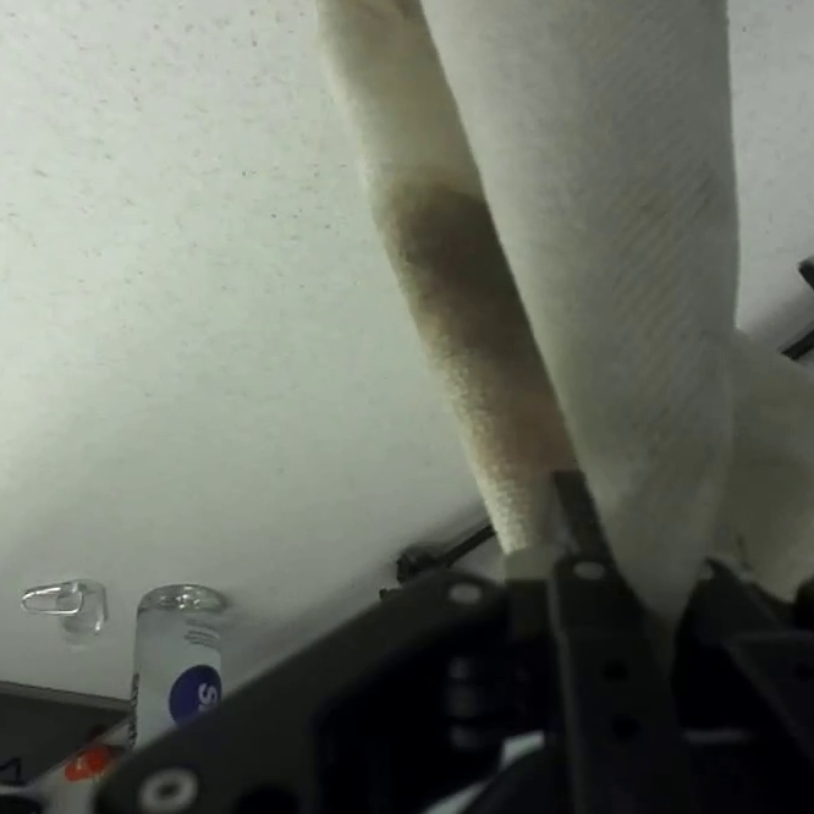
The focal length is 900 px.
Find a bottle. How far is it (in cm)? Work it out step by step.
Location: (179, 665)
Edges: (133, 664), (220, 670)
Span in pixels = √((220 − 133)² + (670 − 664)²) = 87 px
True span ≈ 7.1 cm
Distance = focal length × true span / span in pixels = 900 × 7.1 / 87 = 73.4 cm
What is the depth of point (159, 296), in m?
0.507
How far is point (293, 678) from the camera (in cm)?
10.3
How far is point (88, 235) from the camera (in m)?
0.465
